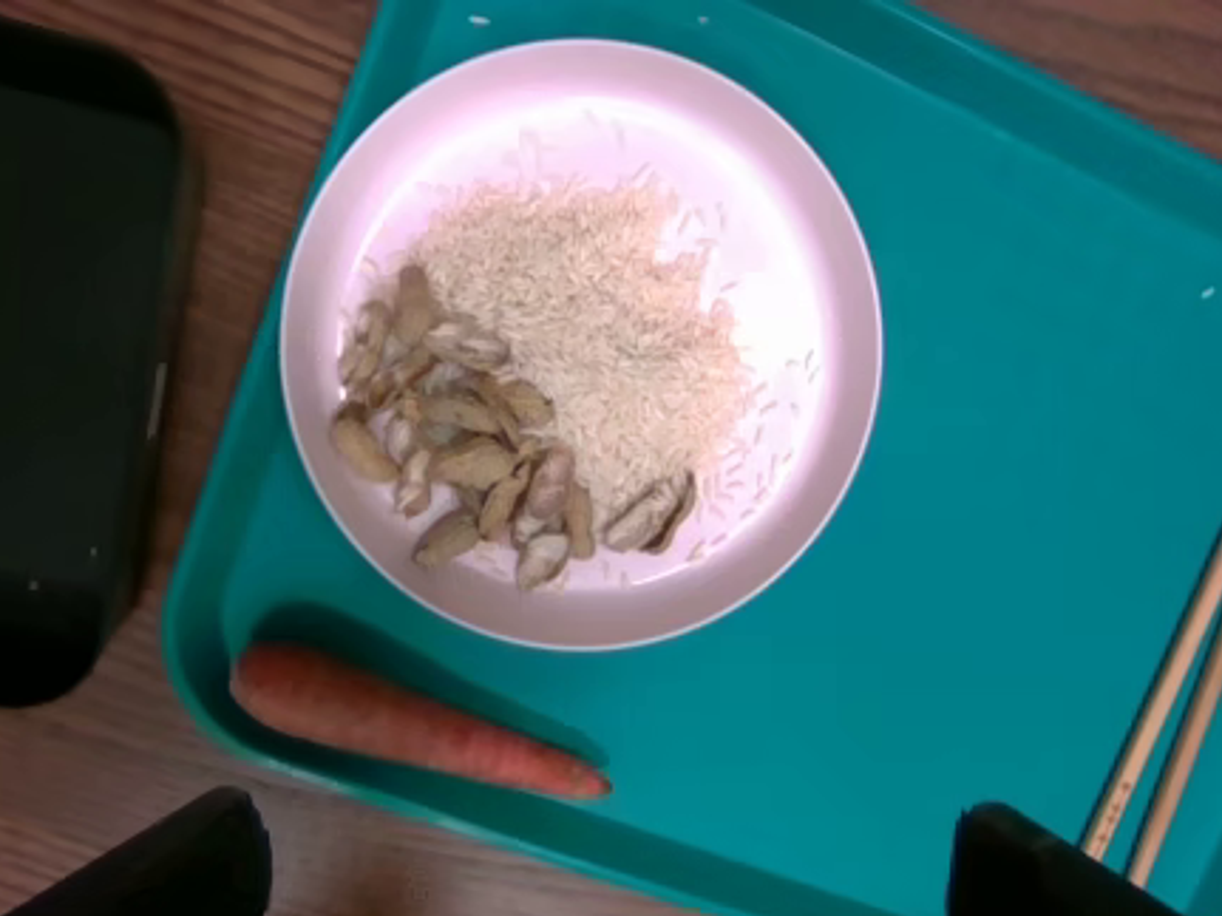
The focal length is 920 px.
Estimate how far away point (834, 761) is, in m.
0.34
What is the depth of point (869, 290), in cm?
29.0
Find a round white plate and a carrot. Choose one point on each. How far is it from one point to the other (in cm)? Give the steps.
Round white plate: at (599, 112), depth ~ 28.7 cm
Carrot: at (310, 696), depth ~ 28.5 cm
Difference in the image plane ~ 20.3 cm
Depth difference = 28.7 - 28.5 = 0.2 cm
Straight-line distance = sqrt(difference in the image plane**2 + depth difference**2) = sqrt(20.3**2 + 0.2**2) = 20.3 cm
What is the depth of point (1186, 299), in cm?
32.5
